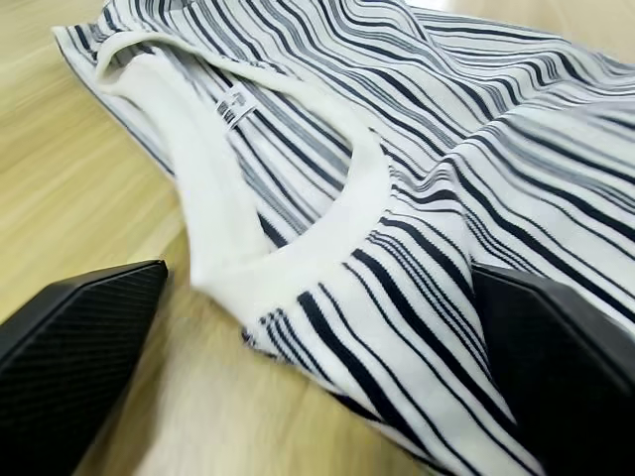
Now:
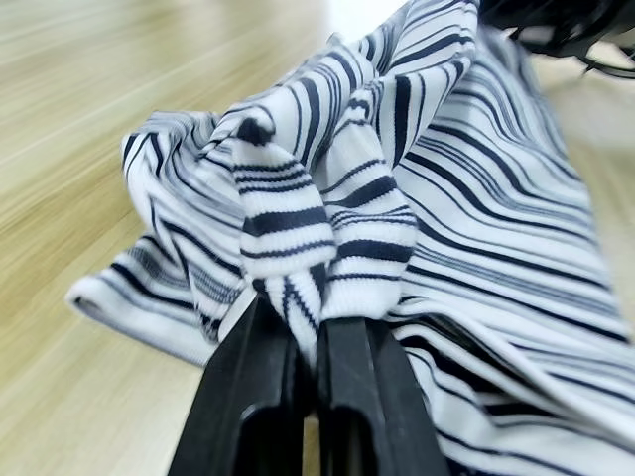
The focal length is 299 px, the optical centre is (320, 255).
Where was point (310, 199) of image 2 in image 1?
moved
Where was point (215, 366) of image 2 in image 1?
on the gripper
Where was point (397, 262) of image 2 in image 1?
moved
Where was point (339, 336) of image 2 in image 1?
moved
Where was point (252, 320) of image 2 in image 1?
on the gripper
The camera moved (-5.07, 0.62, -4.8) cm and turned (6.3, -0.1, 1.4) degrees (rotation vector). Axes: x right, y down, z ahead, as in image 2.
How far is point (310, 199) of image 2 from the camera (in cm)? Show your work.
In image 1: it moved, so can't triangulate
Depth ≈ 7.1 cm
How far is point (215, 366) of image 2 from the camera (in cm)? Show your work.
In image 1: it moves with the camera, so can't triangulate
Depth ≈ 5.8 cm
